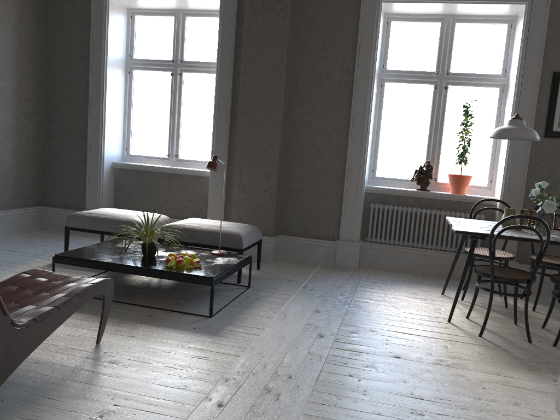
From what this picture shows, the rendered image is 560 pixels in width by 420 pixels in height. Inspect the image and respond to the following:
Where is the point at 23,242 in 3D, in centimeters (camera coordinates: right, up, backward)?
(-299, -35, -522)

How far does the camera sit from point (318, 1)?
501 cm

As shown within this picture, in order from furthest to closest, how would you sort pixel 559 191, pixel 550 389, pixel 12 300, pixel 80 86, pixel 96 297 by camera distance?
pixel 80 86, pixel 559 191, pixel 96 297, pixel 550 389, pixel 12 300

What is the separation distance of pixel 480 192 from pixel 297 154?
2004 mm

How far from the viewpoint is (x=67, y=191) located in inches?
232

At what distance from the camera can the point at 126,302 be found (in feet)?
11.7

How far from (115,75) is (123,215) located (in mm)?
2066

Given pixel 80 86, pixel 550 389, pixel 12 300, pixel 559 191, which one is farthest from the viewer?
pixel 80 86

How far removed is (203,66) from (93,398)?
433 centimetres

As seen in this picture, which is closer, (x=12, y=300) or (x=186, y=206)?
(x=12, y=300)

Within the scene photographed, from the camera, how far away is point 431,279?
16.7 ft

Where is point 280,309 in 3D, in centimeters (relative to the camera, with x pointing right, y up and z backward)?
(-16, -77, -372)

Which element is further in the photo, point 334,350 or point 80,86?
point 80,86

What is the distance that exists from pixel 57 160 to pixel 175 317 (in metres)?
3.52

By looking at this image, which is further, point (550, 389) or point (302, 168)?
point (302, 168)

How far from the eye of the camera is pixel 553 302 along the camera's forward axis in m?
3.72

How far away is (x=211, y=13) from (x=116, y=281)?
11.0 feet

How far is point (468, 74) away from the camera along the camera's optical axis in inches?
202

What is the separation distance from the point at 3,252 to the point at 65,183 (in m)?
1.38

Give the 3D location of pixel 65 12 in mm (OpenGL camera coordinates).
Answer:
(-2747, 2311, -5661)

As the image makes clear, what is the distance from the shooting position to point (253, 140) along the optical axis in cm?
510

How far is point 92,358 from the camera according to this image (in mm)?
2657

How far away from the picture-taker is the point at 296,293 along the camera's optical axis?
4.18 metres
